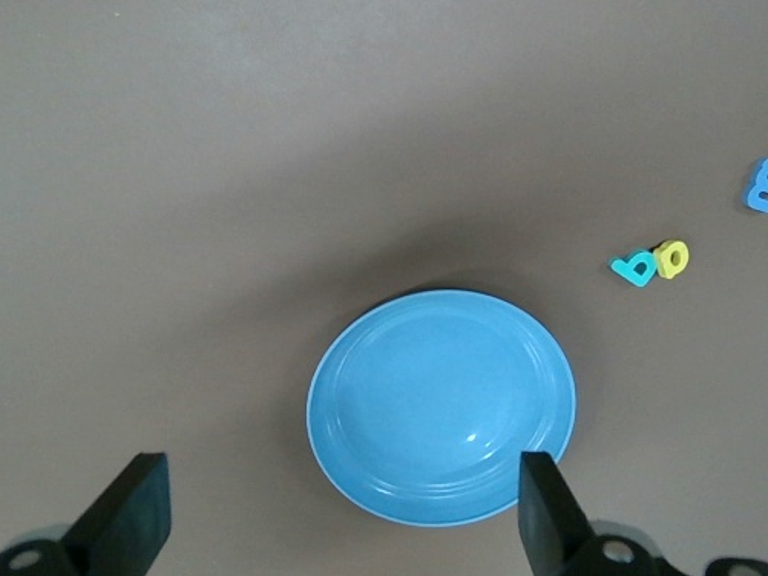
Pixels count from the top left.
[request] Where does the blue plate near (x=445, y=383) sit, left or right, with respect to the gripper?
[reply] Right
[request] Tell me whether the jaws would still fall short of the blue plate once pushed 0.2 metres along their axis.
[reply] Yes
